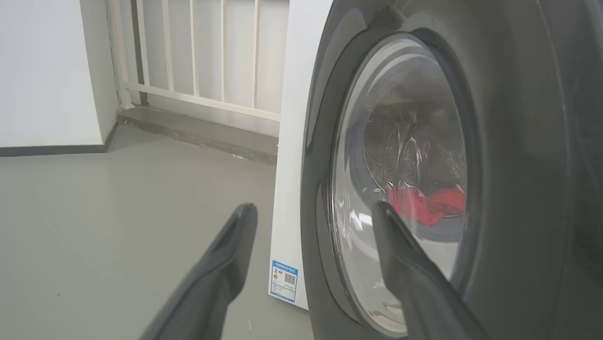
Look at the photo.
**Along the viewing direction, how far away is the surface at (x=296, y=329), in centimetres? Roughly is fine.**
Roughly 68 cm from the viewpoint.

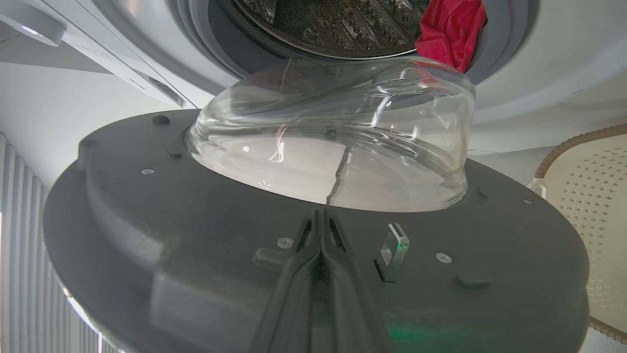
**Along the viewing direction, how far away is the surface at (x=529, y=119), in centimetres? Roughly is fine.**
Roughly 36 cm from the viewpoint.

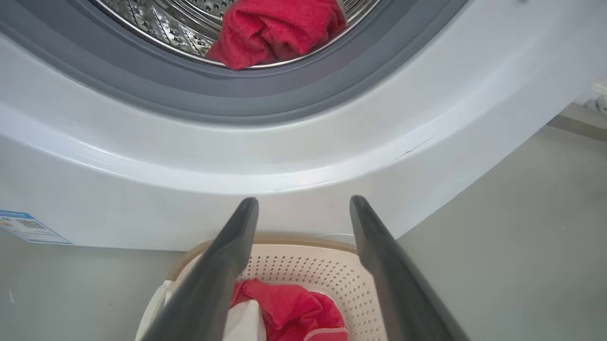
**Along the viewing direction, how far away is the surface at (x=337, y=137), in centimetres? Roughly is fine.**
Roughly 24 cm from the viewpoint.

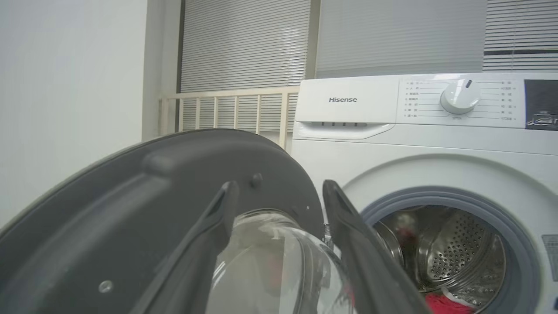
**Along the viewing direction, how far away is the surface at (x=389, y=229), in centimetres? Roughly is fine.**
Roughly 76 cm from the viewpoint.

